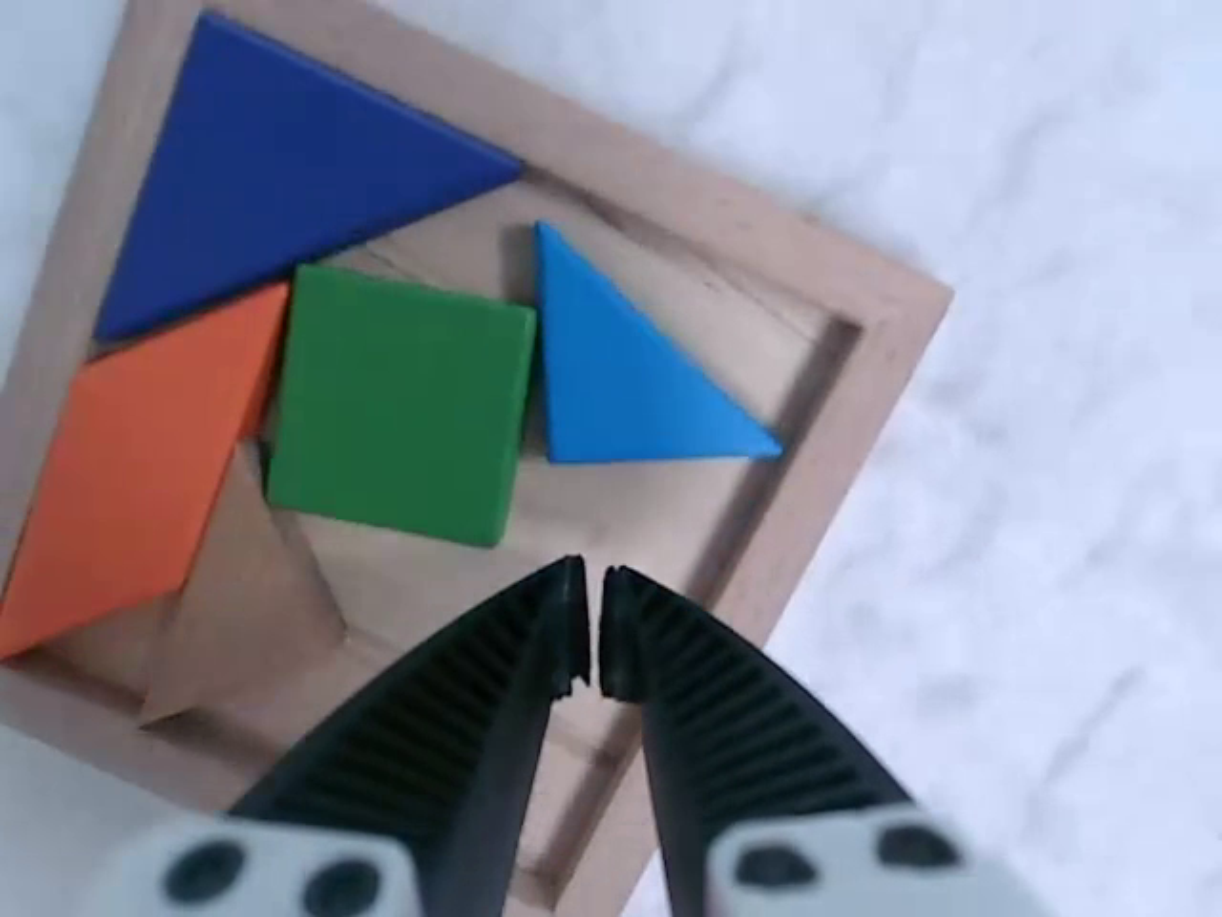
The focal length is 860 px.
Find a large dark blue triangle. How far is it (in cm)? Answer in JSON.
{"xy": [289, 165], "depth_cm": 11.9}
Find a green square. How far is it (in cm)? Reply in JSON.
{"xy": [401, 402], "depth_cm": 12.5}
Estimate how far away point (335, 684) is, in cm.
14.1
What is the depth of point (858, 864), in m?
0.072
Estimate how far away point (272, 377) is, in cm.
13.2
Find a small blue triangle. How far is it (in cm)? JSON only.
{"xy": [623, 375], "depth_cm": 12.1}
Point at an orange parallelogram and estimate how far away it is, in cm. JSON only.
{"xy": [134, 469], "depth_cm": 13.1}
